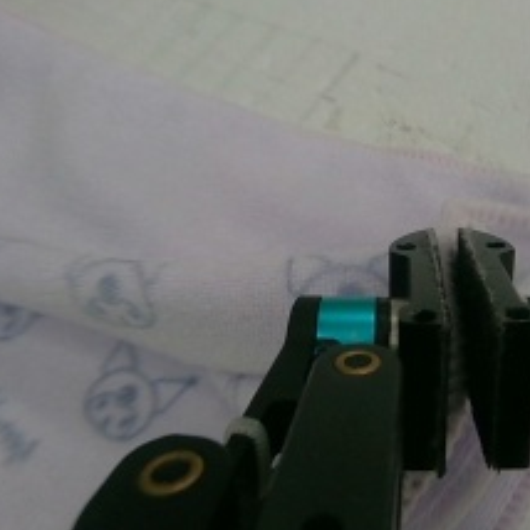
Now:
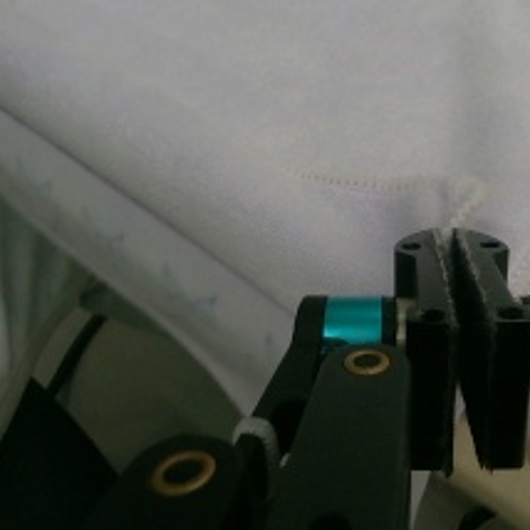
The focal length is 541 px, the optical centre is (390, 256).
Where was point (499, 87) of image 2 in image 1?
hidden
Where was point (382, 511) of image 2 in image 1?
on the gripper
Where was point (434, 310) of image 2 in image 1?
on the gripper
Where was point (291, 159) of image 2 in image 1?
out of view
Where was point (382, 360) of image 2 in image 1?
on the gripper
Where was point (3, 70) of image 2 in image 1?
out of view
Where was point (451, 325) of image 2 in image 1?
on the gripper
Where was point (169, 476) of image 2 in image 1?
on the gripper
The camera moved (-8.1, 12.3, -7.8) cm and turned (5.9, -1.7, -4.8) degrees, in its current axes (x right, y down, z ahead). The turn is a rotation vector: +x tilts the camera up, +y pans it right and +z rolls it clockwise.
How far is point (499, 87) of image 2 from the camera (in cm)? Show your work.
In image 1: hidden, so can't triangulate
Depth by eye ≈ 18.7 cm
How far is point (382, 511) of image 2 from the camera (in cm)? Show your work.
In image 1: it moves with the camera, so can't triangulate
Depth by eye ≈ 4.9 cm
